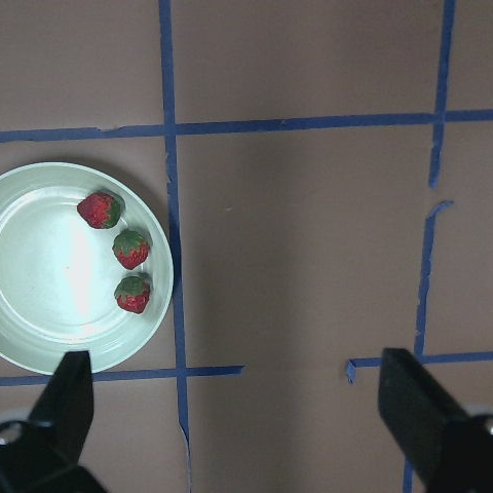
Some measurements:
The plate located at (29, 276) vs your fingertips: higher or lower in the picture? higher
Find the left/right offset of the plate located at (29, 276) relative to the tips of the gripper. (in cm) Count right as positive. -17.6
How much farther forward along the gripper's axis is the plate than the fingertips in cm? 27.8
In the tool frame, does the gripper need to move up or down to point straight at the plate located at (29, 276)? down
